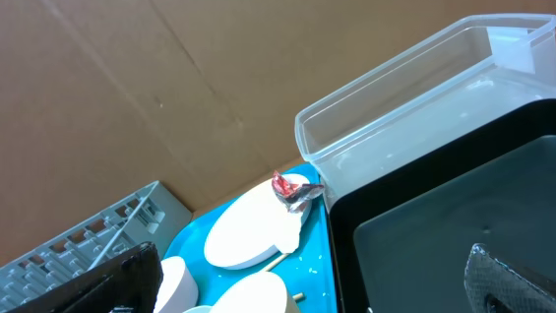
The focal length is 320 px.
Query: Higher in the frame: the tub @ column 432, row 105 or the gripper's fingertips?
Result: the tub @ column 432, row 105
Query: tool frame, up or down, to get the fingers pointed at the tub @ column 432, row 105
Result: down
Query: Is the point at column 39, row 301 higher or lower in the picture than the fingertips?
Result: lower
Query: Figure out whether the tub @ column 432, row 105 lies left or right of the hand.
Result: right
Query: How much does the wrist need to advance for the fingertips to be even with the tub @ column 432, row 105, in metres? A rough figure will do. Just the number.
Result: 0.27
